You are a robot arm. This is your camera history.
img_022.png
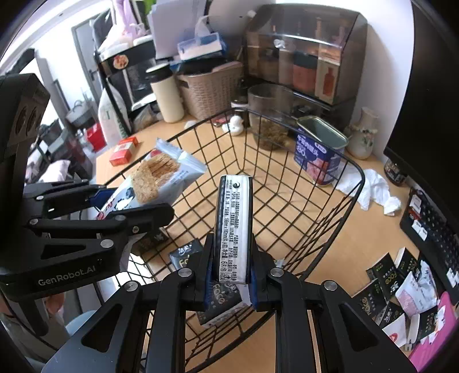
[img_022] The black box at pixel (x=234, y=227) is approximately 0.019 m in width.
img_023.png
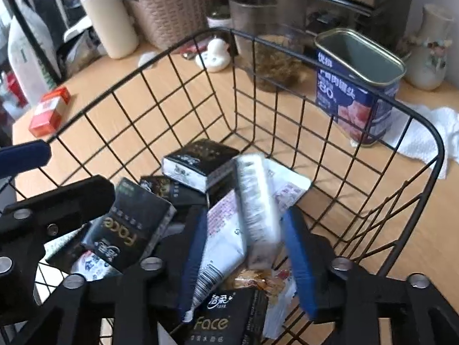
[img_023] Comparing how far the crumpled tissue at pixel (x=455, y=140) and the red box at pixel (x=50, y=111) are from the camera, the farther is the red box.
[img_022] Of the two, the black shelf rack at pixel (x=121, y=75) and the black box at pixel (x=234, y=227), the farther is the black shelf rack.
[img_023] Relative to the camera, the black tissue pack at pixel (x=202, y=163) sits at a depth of 0.222 m.
